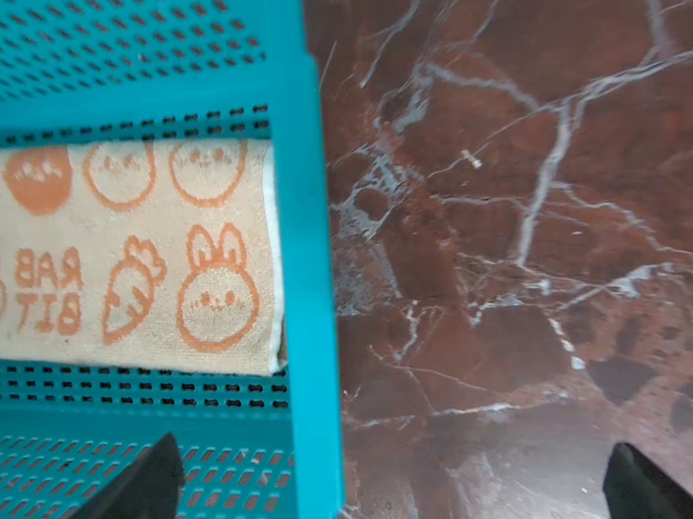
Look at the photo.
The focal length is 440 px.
In the tool frame, the blue basket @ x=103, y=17 is offset from the fingertips by 0.129 metres left, 0.075 metres up and 0.160 metres forward.
Along the camera's viewing axis, the towel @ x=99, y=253 is 0.260 metres out.
Relative to the jaws, the side-to-side position of the towel is 0.169 metres left.
